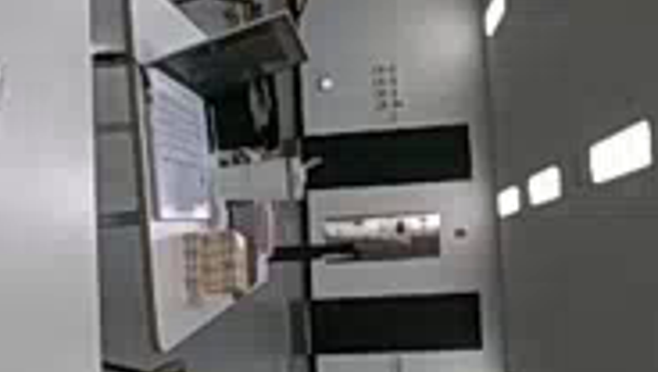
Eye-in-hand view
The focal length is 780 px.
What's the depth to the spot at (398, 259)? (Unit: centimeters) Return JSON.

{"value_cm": 900.0}

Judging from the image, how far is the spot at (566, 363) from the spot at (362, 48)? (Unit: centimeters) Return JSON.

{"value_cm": 401.8}

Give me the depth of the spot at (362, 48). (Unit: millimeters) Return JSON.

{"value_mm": 8881}

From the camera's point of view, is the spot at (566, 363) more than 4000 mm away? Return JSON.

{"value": true}

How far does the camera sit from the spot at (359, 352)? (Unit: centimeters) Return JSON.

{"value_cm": 902.5}

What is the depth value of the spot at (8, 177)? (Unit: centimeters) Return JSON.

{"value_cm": 50.5}

